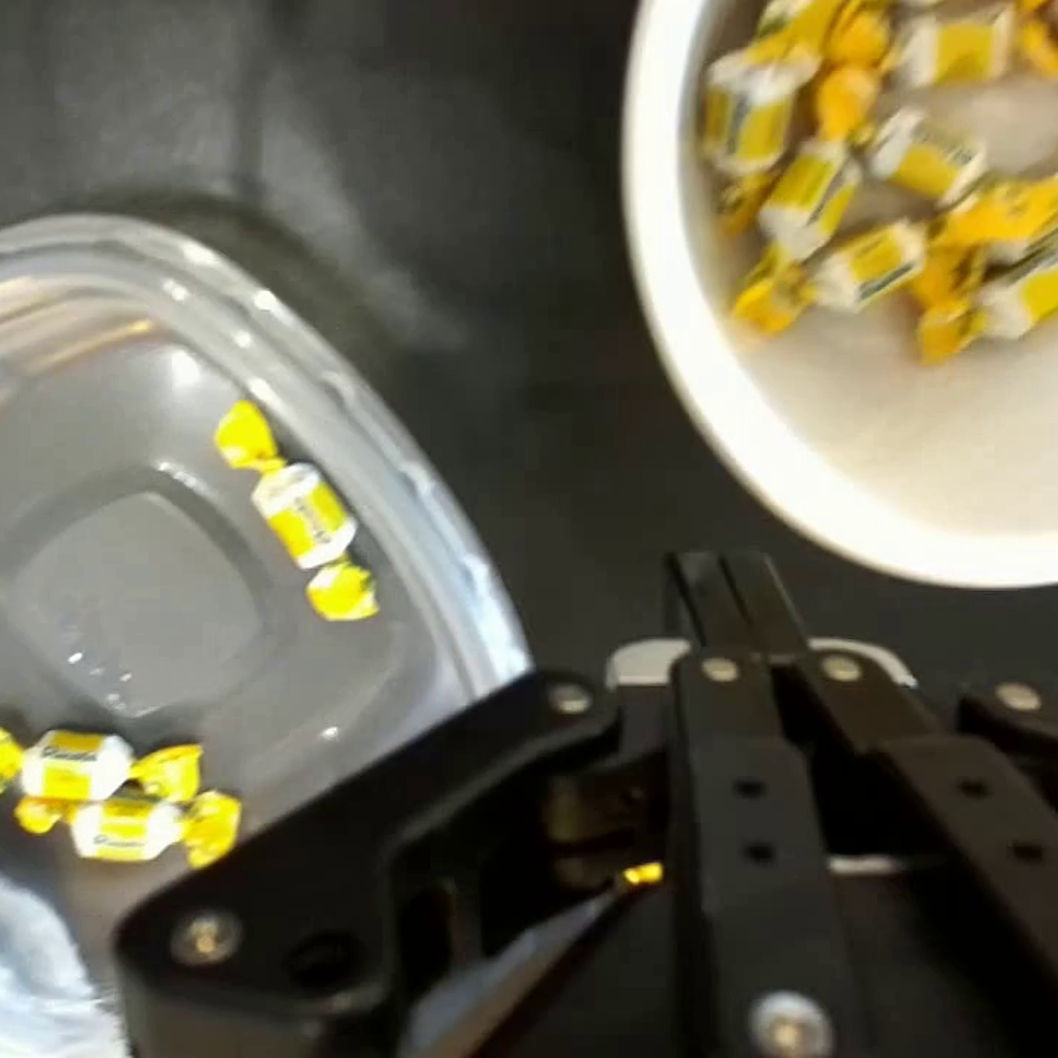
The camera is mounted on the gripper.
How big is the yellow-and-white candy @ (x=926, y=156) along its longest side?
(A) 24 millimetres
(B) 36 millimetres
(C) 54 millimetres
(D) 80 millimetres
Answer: (A)
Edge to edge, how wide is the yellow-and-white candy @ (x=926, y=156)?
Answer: 15 millimetres
